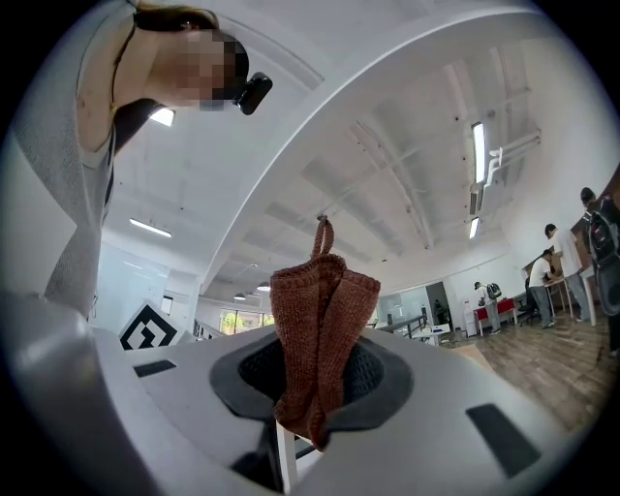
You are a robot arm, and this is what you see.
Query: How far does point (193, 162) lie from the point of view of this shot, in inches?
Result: 93.0 inches
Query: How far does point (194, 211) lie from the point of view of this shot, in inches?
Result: 141.0 inches
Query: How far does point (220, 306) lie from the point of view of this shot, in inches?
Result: 286.2 inches
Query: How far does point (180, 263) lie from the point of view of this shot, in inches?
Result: 191.4 inches
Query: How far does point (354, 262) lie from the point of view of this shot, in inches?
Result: 266.6 inches
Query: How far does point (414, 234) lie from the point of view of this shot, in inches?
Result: 181.9 inches
